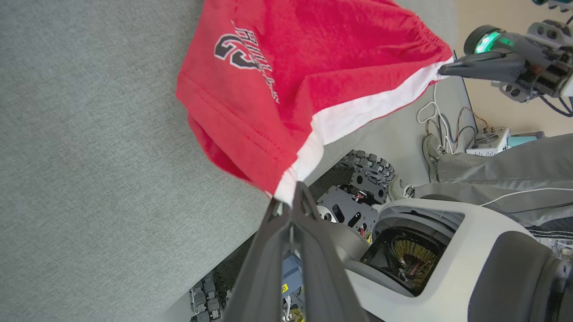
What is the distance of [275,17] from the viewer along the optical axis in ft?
0.778

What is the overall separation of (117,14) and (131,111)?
0.279 feet

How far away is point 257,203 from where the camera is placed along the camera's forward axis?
0.777 ft

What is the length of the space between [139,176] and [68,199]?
0.164ft

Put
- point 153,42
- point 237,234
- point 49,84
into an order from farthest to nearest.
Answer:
1. point 237,234
2. point 153,42
3. point 49,84

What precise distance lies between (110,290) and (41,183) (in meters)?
0.099

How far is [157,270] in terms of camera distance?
191 mm

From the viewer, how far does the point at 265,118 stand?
0.468 feet

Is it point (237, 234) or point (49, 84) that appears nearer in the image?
point (49, 84)

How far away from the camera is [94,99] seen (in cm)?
16.9

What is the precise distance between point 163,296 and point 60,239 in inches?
3.70

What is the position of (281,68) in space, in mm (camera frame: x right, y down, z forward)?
(-3, -94, 235)

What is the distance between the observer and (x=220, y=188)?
21.6 cm

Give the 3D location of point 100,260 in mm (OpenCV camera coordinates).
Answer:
(-146, 82, 170)

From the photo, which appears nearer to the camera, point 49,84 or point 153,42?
point 49,84

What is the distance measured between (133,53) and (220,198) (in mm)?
148

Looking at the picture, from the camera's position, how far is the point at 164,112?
0.192 m

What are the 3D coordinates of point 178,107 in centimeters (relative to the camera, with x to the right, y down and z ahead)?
(-9.5, -4.5, 19.8)

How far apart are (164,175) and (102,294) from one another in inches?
4.12

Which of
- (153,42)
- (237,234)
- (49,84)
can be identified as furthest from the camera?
(237,234)

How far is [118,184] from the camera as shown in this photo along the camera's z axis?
176 mm

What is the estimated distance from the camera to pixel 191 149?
7.98 inches

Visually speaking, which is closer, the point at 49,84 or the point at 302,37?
the point at 49,84
